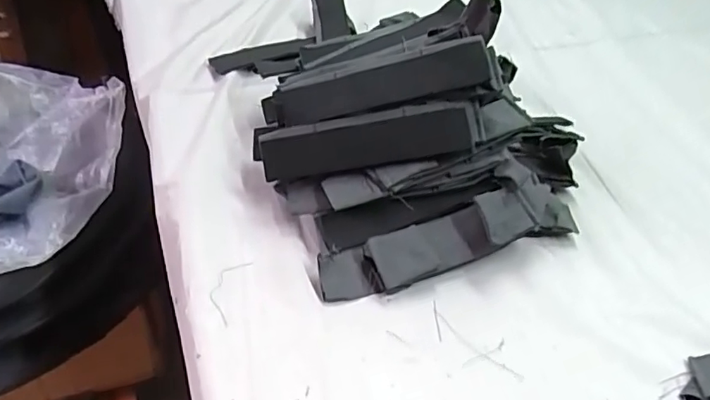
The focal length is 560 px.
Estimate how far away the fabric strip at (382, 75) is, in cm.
49.5
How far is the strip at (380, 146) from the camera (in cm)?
49.4
